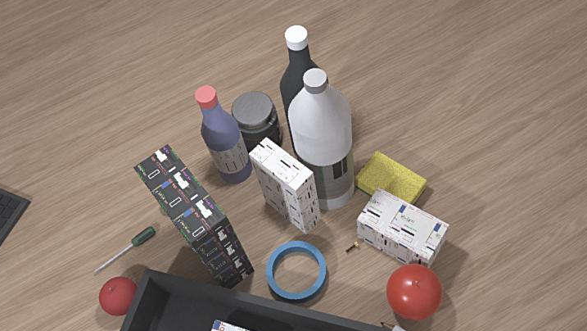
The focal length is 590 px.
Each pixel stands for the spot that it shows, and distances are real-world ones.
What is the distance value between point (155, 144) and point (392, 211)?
470mm

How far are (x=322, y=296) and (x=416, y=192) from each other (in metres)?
0.225

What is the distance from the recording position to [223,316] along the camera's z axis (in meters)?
0.931

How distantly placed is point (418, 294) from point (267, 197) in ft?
0.980

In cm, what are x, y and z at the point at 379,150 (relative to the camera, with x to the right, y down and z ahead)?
(15.3, -2.7, 104.7)

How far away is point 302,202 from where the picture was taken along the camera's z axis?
889 millimetres

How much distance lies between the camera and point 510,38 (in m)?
1.134

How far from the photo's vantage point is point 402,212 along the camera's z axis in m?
0.908

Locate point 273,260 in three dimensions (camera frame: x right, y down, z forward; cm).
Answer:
(-3.1, 15.2, 94.4)

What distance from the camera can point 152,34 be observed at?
1.243m

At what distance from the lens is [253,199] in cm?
102.8

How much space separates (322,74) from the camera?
2.472 feet

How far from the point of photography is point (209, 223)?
2.538 feet

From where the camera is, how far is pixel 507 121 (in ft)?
3.433

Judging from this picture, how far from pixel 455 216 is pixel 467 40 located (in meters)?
0.379

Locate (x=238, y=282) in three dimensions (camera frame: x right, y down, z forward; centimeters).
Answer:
(-8.8, 18.8, 95.4)

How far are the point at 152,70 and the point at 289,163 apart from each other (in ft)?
1.556
